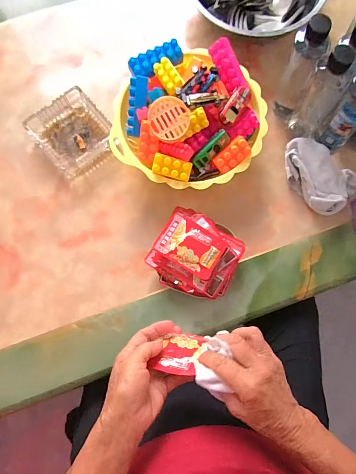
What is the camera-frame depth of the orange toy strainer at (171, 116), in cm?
48.2
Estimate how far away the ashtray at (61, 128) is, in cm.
56.3
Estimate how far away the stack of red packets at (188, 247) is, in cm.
52.1
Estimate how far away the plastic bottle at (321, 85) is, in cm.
50.6
